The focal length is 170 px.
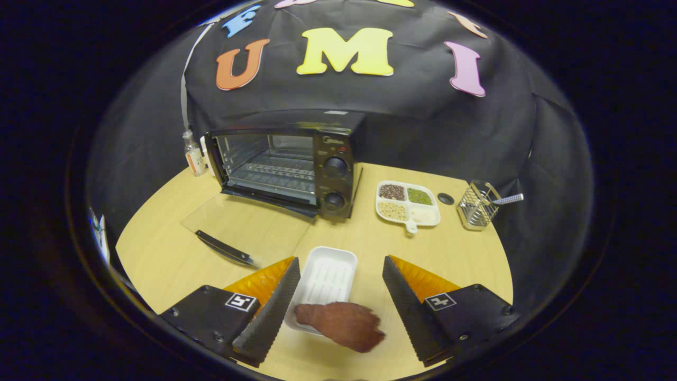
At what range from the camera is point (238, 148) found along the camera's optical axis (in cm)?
37.9

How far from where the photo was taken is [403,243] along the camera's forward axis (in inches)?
12.14

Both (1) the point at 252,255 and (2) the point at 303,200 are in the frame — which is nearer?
(1) the point at 252,255

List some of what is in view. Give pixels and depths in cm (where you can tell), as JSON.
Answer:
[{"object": "clear small bottle", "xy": [193, 153]}, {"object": "round pale wooden tabletop", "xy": [455, 254], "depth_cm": 27.6}, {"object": "white ribbed rectangular tray", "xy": [323, 280], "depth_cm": 22.6}, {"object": "small wire basket", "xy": [477, 205]}, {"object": "wooden table", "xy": [158, 248]}, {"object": "meat", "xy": [344, 325]}]

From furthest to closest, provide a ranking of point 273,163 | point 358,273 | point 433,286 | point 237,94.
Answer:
1. point 237,94
2. point 273,163
3. point 358,273
4. point 433,286

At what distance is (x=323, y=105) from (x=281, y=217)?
485 mm

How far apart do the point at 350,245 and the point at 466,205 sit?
316 mm

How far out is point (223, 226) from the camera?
1.005 ft

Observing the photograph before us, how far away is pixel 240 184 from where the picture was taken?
37.9 cm

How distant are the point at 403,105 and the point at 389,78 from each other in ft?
0.440

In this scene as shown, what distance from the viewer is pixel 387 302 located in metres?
0.199

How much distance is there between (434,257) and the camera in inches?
10.77

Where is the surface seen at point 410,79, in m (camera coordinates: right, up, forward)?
(0.242, 0.471, 0.436)

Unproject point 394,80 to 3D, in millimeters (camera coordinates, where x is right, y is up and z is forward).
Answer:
(184, 464, 453)

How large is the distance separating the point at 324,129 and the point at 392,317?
1.095 feet

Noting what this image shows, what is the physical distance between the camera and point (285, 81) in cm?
49.8

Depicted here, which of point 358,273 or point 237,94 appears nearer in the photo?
point 358,273

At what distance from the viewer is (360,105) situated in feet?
1.756
